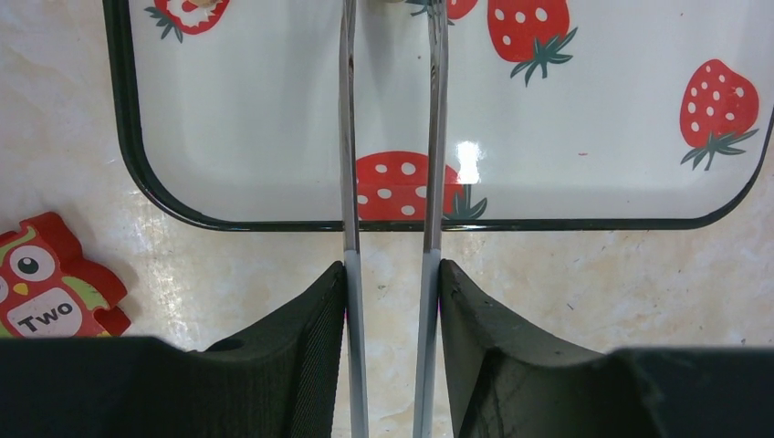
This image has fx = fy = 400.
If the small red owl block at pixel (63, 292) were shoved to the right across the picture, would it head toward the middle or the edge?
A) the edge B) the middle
B)
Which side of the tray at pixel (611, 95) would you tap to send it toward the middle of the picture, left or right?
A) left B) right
B)
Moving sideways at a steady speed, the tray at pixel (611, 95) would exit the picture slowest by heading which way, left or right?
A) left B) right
A)
